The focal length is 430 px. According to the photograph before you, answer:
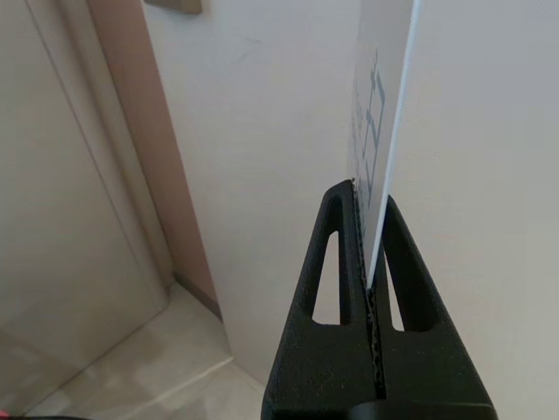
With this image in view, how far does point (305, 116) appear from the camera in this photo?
0.45 meters

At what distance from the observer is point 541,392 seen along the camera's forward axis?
0.44 m

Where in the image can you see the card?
(383, 112)

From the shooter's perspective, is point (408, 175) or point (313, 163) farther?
point (313, 163)

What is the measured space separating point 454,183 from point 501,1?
151mm

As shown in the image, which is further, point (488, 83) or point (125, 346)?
point (125, 346)

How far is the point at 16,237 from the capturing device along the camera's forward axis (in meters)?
0.85

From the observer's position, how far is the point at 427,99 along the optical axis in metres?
0.34

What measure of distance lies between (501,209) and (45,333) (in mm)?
985

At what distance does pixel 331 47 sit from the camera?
37.8cm

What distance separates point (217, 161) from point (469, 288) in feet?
1.21

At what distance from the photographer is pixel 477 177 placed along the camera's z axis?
13.77 inches

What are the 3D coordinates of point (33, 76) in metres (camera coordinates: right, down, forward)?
(-0.416, -0.226, 0.766)

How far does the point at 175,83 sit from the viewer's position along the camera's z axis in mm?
579

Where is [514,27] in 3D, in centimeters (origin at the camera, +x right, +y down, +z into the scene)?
(15.4, -12.0, 27.0)

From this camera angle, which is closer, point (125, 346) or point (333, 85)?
point (333, 85)

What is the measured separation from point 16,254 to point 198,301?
1.620 feet

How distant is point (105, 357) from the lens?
1.13 metres
